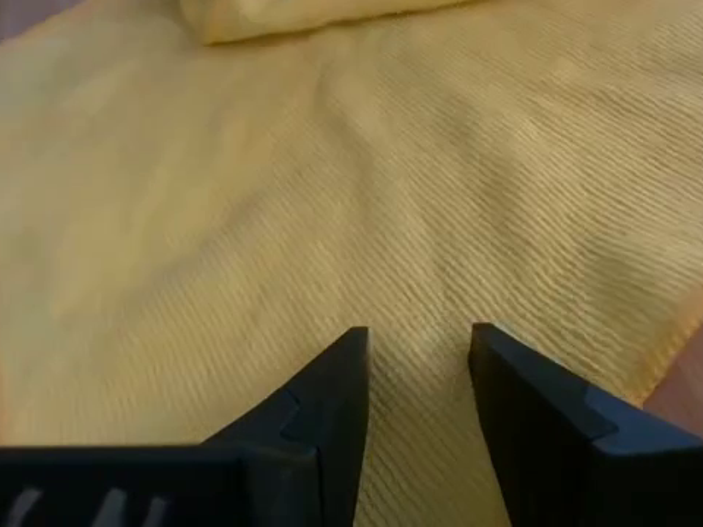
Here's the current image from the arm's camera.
In camera coordinates, pixel (362, 338) has a depth of 4 inches.
Between pixel (321, 368) and pixel (157, 195), the object deeper in the scene is pixel (157, 195).
Of pixel (24, 406) and pixel (384, 473), the one sitting further away is pixel (24, 406).
The camera's distance to pixel (230, 286) comes out to 5 inches.
The camera is separated from pixel (686, 75) by 5 inches.
The distance of pixel (24, 406) from pixel (384, 473) is about 4 inches.
In the real scene, pixel (157, 195) and pixel (362, 338) are separated by 3 inches, point to point.
